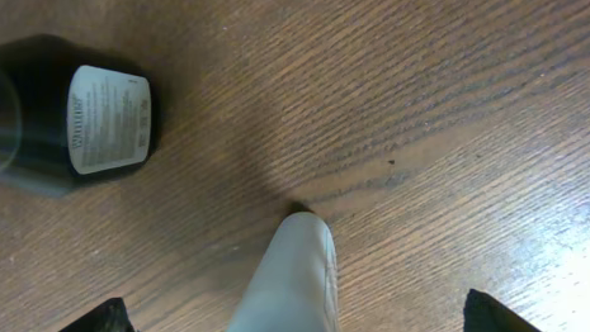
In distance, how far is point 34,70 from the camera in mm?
112

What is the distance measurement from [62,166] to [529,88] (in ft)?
0.568

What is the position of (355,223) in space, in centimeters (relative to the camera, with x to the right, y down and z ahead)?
(2.6, 2.5, 18.1)

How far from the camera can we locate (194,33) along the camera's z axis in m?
0.178

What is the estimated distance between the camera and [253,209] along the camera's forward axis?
18.4cm

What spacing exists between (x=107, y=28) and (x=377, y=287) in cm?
16.7

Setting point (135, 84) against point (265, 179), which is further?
point (265, 179)

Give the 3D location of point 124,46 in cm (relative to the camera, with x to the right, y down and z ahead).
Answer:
(-7.6, -5.4, 18.1)

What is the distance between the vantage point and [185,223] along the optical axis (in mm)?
188

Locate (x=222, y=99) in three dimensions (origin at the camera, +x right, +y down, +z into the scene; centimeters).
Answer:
(-3.2, -2.9, 18.0)

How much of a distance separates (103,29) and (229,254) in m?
0.116

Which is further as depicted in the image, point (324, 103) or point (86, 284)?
point (86, 284)

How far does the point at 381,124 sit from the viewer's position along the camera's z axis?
17.4 cm

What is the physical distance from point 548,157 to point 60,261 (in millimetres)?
226

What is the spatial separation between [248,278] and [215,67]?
0.315 feet

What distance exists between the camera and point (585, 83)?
0.542 ft

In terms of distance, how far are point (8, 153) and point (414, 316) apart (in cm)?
16.6

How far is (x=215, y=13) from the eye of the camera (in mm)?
176

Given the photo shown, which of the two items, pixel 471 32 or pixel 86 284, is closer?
pixel 471 32

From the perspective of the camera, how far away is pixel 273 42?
0.175 m

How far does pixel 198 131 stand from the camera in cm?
18.2
